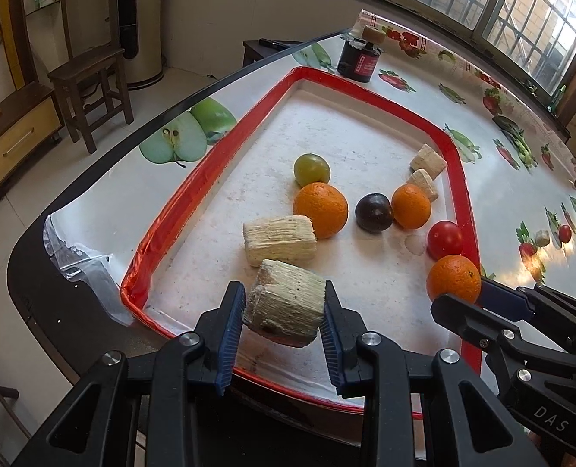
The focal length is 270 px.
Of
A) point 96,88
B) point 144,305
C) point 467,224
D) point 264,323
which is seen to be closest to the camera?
point 264,323

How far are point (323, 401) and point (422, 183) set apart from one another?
0.190 meters

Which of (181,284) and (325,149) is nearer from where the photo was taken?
(181,284)

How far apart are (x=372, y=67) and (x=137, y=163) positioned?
35.9cm

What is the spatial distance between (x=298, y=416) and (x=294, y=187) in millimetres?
151

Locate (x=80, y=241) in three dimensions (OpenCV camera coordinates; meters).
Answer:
(-0.124, 0.007, 0.123)

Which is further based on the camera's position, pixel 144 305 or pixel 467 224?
pixel 467 224

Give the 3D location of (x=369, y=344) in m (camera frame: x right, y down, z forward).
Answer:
(0.026, 0.036, 0.077)

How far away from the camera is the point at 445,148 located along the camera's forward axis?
0.269m

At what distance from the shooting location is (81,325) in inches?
4.43

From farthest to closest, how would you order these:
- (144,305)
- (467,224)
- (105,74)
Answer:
(105,74) → (467,224) → (144,305)

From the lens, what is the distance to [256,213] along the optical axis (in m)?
0.173

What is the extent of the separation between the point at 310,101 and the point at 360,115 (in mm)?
62

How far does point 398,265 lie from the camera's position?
180 mm

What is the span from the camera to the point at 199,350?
0.250 ft

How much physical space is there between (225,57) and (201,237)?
1.839 m

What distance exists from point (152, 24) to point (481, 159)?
1.933 m

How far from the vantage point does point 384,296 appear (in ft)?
0.537

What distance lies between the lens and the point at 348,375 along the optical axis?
0.070 metres

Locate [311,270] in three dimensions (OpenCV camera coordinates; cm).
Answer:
(1.4, 2.3, 16.1)

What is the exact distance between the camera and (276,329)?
0.327 feet

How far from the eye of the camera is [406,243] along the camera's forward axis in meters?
0.193

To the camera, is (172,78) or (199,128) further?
(172,78)
